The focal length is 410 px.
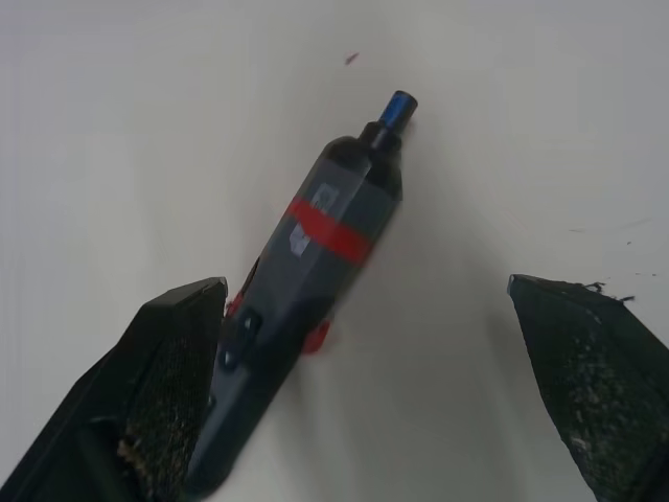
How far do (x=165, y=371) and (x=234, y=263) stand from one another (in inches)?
4.59

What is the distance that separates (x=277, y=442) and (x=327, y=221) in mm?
89

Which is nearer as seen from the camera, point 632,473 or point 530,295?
point 632,473

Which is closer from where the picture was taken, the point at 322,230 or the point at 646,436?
the point at 646,436

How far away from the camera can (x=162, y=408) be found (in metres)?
0.067

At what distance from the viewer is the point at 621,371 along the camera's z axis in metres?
0.063

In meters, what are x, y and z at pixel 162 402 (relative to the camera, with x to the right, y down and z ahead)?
(-0.028, 0.024, 0.067)

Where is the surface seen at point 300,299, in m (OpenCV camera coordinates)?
(-0.011, 0.016, 0.145)

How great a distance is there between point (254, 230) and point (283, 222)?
3.2 centimetres

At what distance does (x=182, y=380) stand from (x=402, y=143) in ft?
0.420

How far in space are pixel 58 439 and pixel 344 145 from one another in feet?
0.398

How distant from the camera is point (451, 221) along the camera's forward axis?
0.153 m

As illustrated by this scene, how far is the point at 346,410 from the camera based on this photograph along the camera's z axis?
15.3 cm

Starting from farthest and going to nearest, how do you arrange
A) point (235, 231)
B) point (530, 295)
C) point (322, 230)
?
point (235, 231) > point (322, 230) > point (530, 295)

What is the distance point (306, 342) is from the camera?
151 mm

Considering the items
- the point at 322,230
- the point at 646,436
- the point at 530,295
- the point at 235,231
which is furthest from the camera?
the point at 235,231

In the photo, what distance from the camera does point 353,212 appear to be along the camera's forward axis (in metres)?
0.144

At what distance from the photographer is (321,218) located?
0.146 m

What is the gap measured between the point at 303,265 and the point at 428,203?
54 mm

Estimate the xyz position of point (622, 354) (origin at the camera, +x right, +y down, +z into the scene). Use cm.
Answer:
(4.5, 1.5, 6.3)

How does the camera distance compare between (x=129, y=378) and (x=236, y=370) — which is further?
(x=236, y=370)

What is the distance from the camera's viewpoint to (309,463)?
0.153 meters

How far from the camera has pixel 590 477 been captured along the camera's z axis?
0.072m
